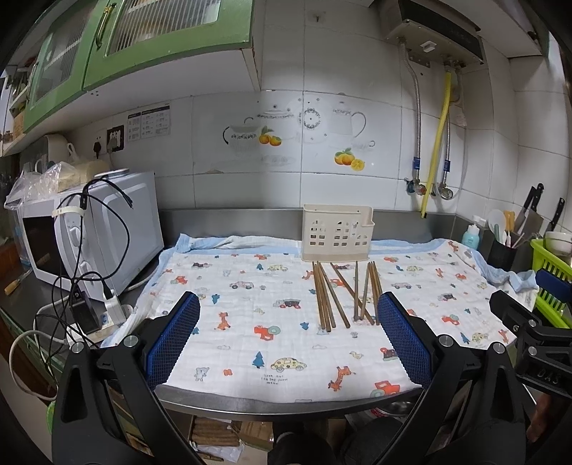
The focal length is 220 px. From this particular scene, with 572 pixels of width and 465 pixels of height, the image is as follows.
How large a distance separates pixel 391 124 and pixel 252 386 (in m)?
0.76

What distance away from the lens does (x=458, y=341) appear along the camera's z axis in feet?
0.92

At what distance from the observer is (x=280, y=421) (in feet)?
0.69

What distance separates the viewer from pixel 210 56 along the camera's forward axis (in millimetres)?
274

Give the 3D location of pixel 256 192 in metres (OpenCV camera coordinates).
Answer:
(-0.095, -0.116, 0.652)

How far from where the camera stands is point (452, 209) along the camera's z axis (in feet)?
2.33

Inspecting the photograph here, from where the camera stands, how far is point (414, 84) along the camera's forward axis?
1.618 feet

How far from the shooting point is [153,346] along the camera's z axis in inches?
2.47

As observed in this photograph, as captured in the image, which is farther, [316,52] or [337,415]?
[316,52]

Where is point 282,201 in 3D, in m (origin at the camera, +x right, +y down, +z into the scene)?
(-0.016, -0.092, 0.666)

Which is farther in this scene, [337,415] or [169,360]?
[337,415]

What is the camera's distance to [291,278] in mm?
510

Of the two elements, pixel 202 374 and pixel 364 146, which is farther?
pixel 364 146

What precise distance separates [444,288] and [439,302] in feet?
0.24

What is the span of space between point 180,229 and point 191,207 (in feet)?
0.26

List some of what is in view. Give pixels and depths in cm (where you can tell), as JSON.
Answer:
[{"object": "white microwave", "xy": [88, 239]}, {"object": "cream perforated utensil holder", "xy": [335, 236], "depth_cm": 56.2}]

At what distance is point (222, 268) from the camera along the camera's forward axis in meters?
0.54

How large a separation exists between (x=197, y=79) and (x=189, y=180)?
1.037ft
